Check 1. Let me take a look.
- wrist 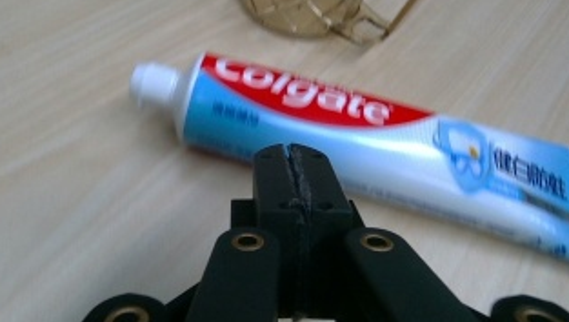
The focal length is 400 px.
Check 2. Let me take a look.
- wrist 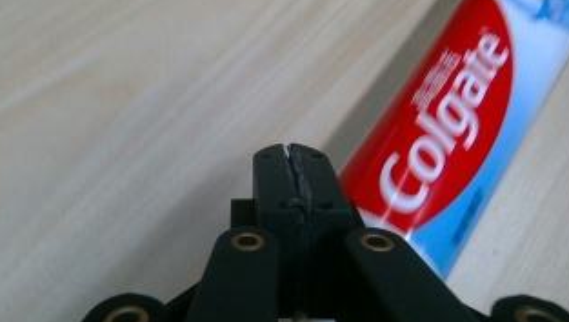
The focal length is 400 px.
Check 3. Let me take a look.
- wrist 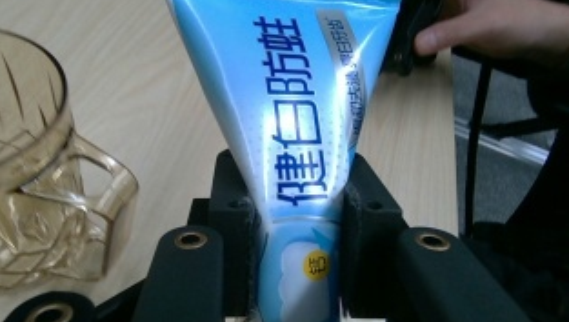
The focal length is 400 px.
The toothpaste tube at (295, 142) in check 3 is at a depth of 8.7 cm.
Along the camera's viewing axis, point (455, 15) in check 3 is 33.4 cm out.
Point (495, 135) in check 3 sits 155.0 cm from the camera.
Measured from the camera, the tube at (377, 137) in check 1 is 15.8 cm away.
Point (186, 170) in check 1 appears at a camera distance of 16.6 cm.
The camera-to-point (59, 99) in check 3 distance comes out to 15.4 cm.
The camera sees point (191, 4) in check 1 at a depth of 21.7 cm.
